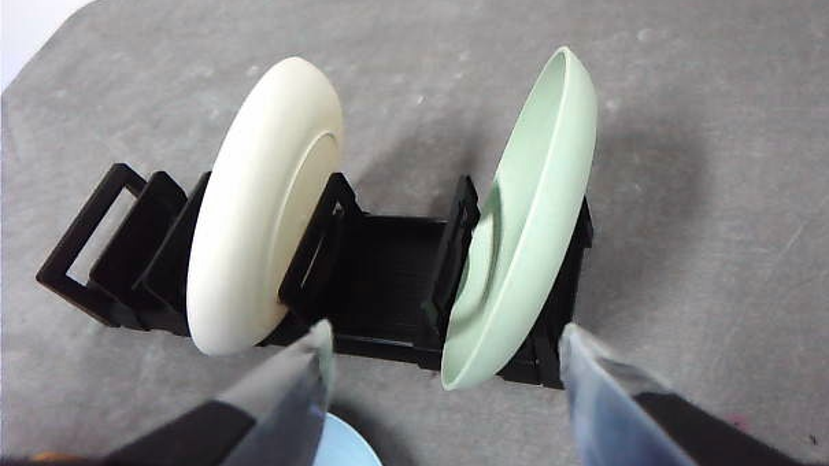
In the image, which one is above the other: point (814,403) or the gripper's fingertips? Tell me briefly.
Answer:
In the image, the gripper's fingertips are above point (814,403).
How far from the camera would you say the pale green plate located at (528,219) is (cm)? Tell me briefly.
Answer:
Roughly 25.4 cm.
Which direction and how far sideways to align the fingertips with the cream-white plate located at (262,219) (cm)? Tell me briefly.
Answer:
9.9 cm to the left, approximately.
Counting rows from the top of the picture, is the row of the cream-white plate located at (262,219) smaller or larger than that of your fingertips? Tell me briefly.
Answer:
The row number is smaller for the cream-white plate located at (262,219).
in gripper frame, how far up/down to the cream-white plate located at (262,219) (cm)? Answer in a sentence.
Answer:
You'd move 4.5 cm down.
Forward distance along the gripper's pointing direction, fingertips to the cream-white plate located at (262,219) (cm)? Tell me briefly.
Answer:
About 19.3 cm along the axis.
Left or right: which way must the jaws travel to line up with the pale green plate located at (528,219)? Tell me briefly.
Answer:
Right, as far as I can tell.
